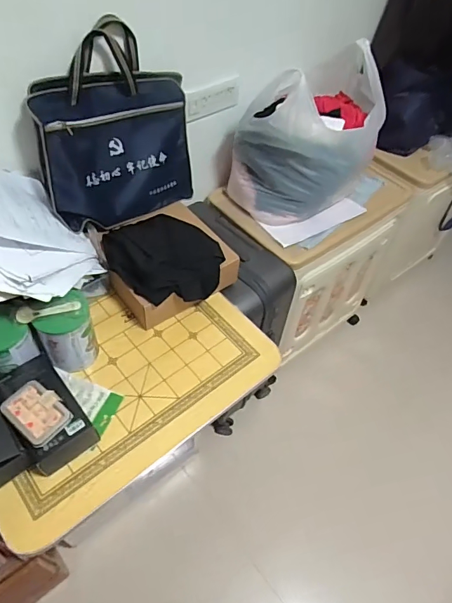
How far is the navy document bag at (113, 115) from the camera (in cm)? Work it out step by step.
Endpoints: (106, 14), (106, 230)
Actual size ≈ 47.0 cm
Apparent size = 230 - 14 = 216 px
Focal length ≈ 430 px
Distance = focal length × actual size / apparent size = 430 × 47.0 / 216 = 93.6 cm
